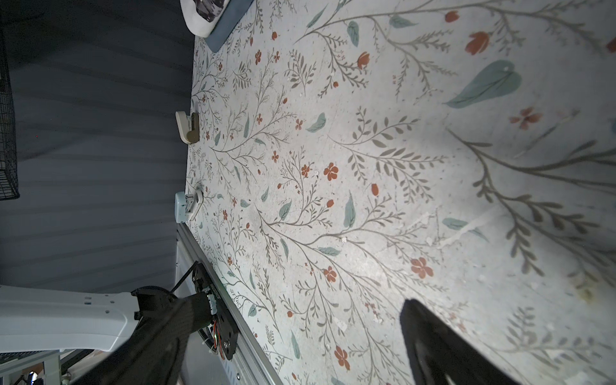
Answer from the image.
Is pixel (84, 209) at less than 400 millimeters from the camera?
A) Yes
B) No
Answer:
B) No
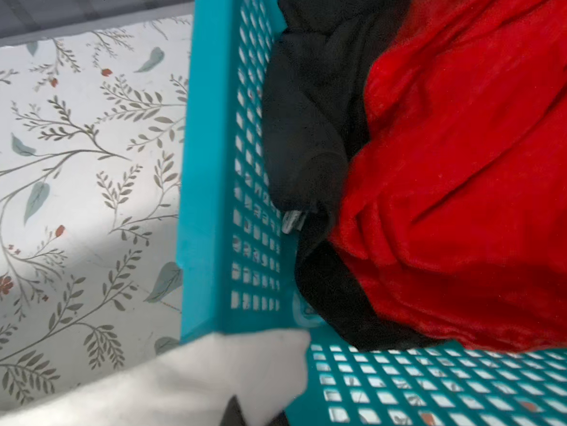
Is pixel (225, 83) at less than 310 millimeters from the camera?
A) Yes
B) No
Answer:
A) Yes
